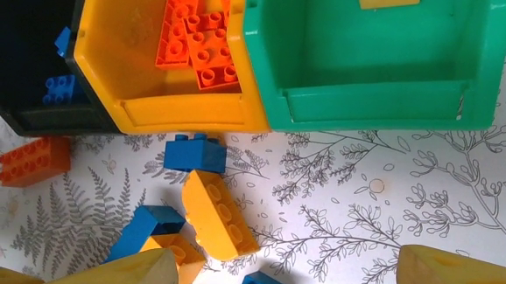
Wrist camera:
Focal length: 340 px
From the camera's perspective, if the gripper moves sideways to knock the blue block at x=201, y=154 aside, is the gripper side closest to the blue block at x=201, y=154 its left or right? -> Left
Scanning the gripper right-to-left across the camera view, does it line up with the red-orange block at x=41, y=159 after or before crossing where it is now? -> After
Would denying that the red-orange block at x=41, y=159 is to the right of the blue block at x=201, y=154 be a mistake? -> No
